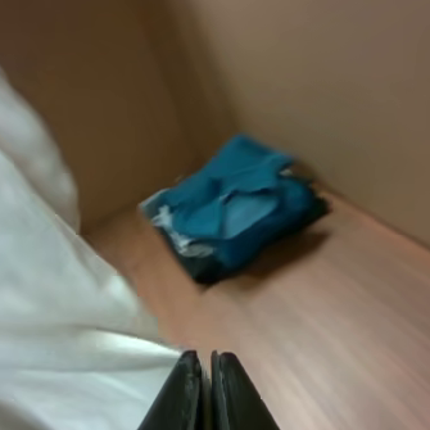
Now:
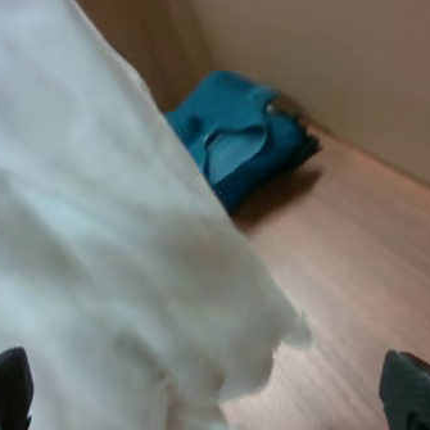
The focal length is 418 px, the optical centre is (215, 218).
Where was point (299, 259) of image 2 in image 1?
[305, 316]
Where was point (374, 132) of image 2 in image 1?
[380, 197]
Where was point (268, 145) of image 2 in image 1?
[281, 207]
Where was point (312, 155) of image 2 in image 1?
[322, 217]
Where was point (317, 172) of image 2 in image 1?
[326, 233]
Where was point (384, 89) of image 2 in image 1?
[385, 158]
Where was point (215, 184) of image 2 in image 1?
[229, 239]
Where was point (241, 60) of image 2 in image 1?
[261, 128]
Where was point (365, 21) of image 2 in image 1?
[364, 98]
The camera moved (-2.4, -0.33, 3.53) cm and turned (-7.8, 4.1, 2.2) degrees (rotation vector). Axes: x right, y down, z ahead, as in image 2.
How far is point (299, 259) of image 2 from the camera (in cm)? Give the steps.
Match in image 1: (305, 316)
Lens distortion: small
Without the rotation = (305, 316) rotated by (7.8, -4.1, -2.2) degrees = (275, 254)
Disparity in x = 275 - 299 = -24 px
Pixels from centre = 275 - 215 = 60 px
Depth = (focal length * move right - pixels from centre * move ahead) / disparity = (418 * (-2.4) - 60 * 3.53) / (-24) = (-1003.2 - 211.8) / (-24) = -1215 / (-24) = 50.6 cm
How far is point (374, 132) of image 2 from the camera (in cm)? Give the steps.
Match in image 1: (380, 197)
Lens distortion: small
Without the rotation = (380, 197) rotated by (7.8, -4.1, -2.2) degrees = (347, 135)
Disparity in x = 347 - 374 = -27 px
Pixels from centre = 347 - 215 = 132 px
Depth = (focal length * move right - pixels from centre * move ahead) / disparity = (418 * (-2.4) - 132 * 3.53) / (-27) = (-1003.2 - 465.96) / (-27) = -1469.16 / (-27) = 54.4 cm
